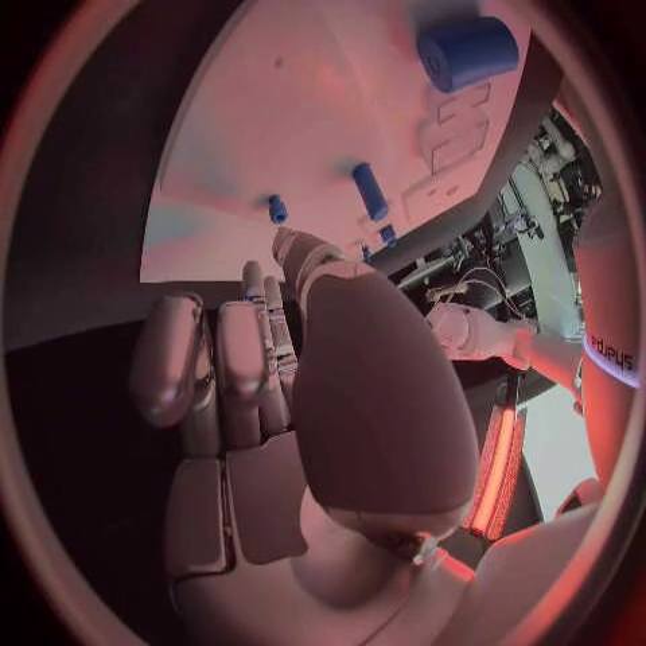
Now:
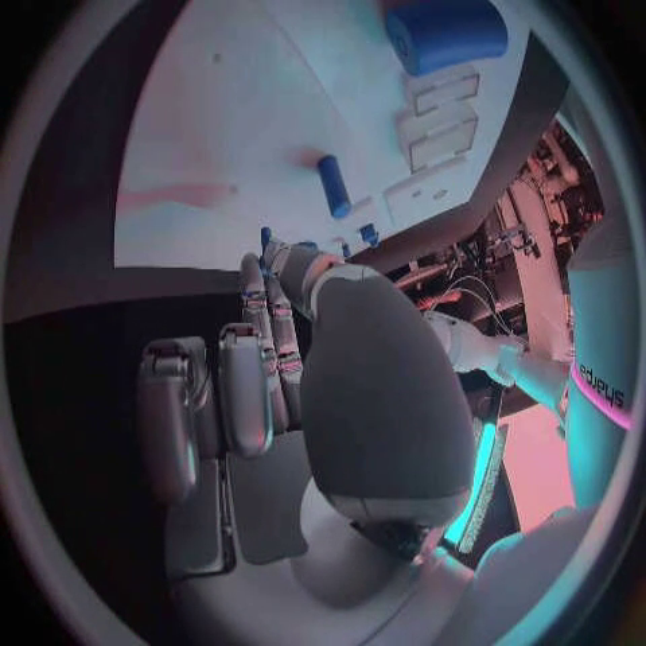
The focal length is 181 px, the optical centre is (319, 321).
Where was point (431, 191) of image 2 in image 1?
[444, 189]
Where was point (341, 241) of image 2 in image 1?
[361, 243]
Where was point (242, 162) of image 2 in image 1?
[286, 170]
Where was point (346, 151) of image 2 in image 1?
[378, 158]
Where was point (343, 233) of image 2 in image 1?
[365, 235]
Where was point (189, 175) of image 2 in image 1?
[232, 183]
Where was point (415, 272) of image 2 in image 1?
[422, 267]
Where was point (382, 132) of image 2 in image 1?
[408, 140]
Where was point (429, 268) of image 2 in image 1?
[437, 262]
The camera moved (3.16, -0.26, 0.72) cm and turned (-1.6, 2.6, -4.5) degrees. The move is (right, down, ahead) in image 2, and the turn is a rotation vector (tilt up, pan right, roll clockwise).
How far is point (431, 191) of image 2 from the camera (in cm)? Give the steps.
In image 1: (444, 189)
Lens distortion: too large to triangulate
Depth by eye: about 19.9 cm
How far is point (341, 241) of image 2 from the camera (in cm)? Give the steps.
In image 1: (361, 243)
Lens distortion: too large to triangulate
Depth by eye: about 29.2 cm
